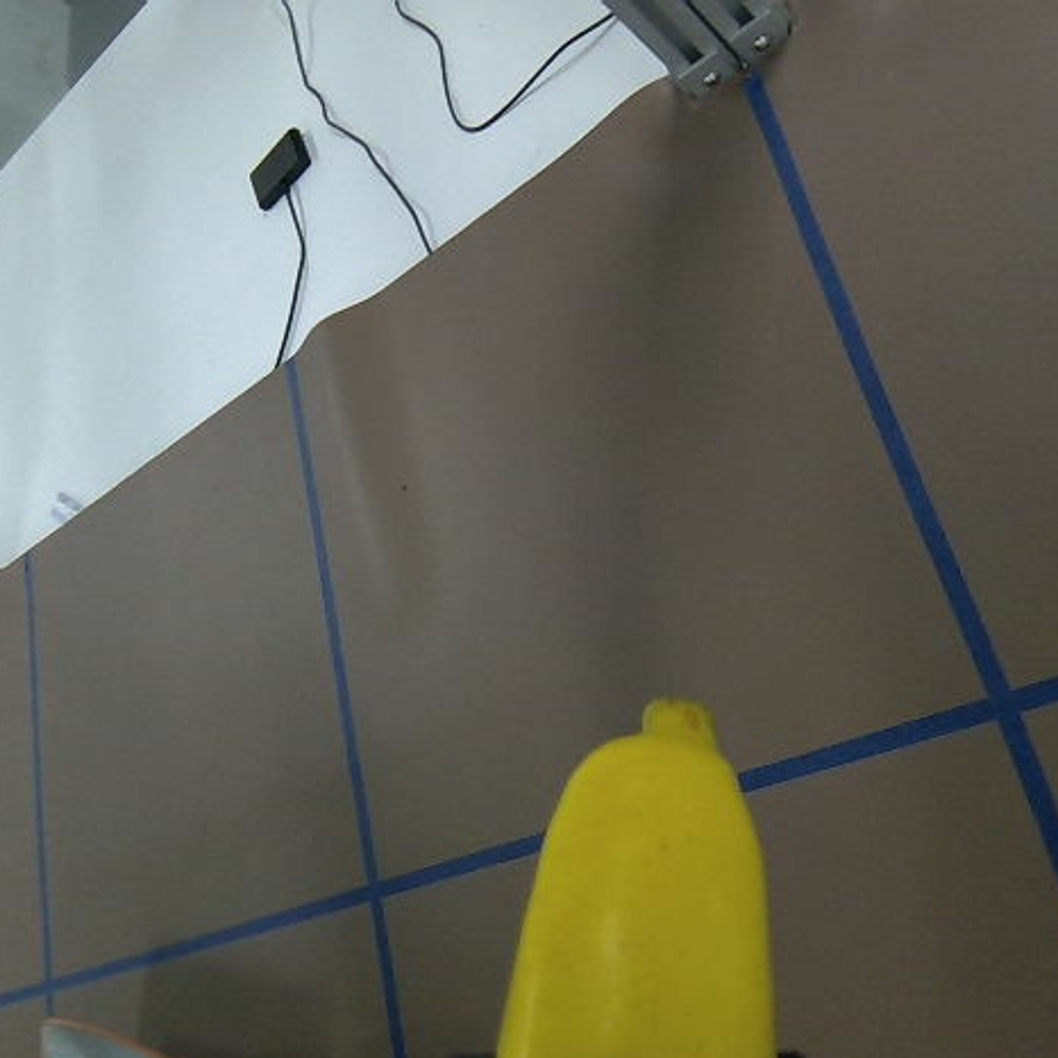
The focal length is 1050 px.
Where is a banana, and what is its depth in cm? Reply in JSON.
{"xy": [641, 966], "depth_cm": 13.1}
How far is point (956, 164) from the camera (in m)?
0.505
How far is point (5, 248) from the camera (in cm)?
141.3
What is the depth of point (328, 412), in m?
0.769
